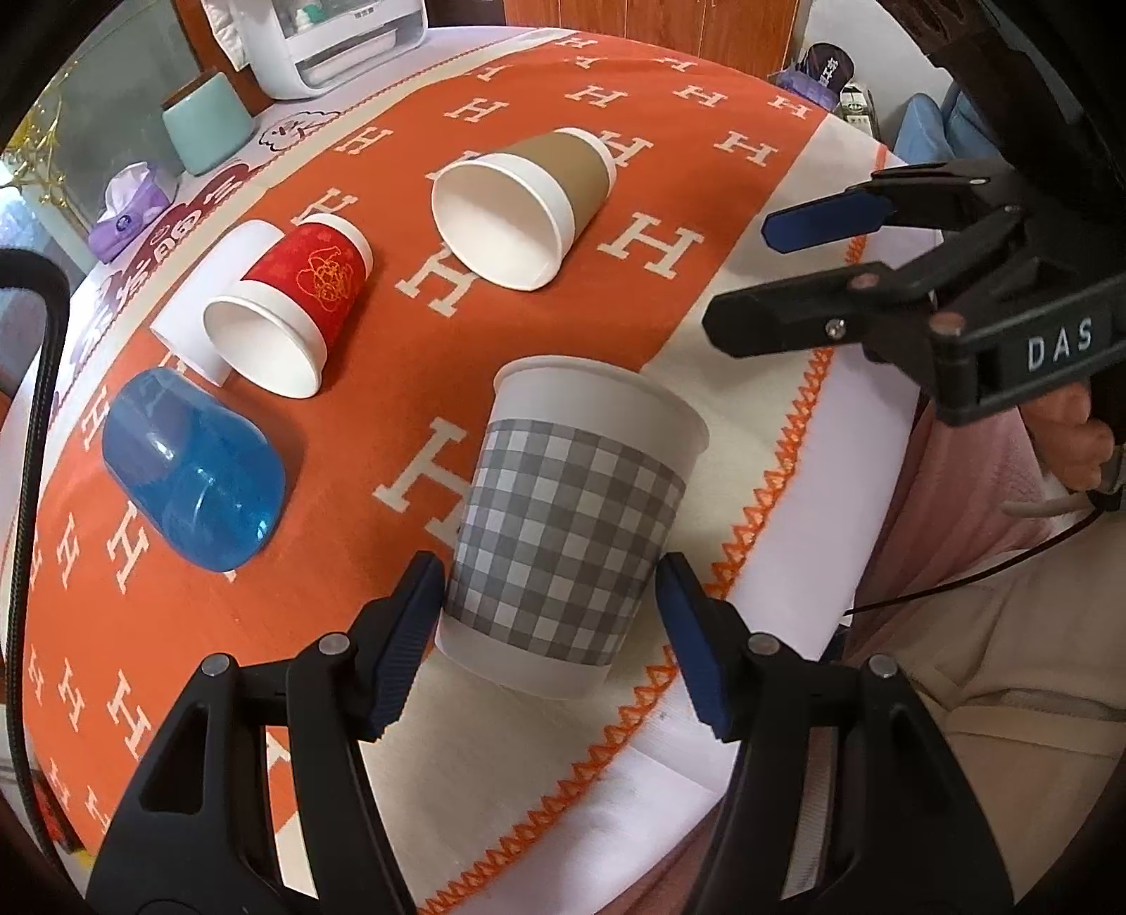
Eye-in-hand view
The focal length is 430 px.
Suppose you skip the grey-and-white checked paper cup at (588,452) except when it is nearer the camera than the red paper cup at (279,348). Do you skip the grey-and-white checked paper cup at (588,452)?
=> No.
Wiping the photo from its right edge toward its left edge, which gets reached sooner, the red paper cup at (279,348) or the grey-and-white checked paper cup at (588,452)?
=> The grey-and-white checked paper cup.
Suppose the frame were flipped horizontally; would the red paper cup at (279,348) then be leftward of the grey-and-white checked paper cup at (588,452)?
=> No.
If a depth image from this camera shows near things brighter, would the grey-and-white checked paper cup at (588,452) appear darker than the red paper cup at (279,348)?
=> No.
